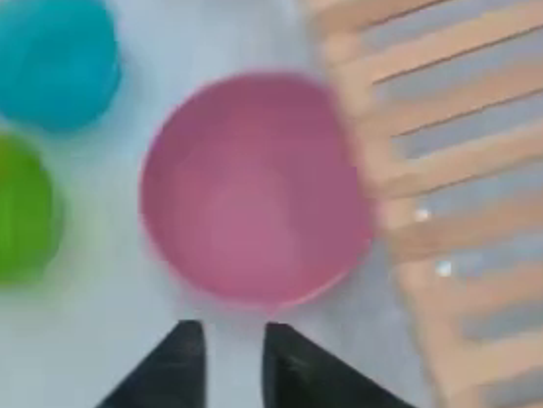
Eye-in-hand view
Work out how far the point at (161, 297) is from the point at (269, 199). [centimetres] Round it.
Approximately 11 cm
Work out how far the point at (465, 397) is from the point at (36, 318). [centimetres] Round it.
Approximately 33 cm
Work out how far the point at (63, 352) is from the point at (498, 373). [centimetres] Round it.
Approximately 31 cm
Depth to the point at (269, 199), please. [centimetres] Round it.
Approximately 47 cm
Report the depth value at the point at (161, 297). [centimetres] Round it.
Approximately 46 cm
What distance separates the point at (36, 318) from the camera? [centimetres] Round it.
Approximately 46 cm
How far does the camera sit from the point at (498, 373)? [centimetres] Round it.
Approximately 26 cm
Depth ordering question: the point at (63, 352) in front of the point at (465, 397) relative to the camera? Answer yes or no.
No
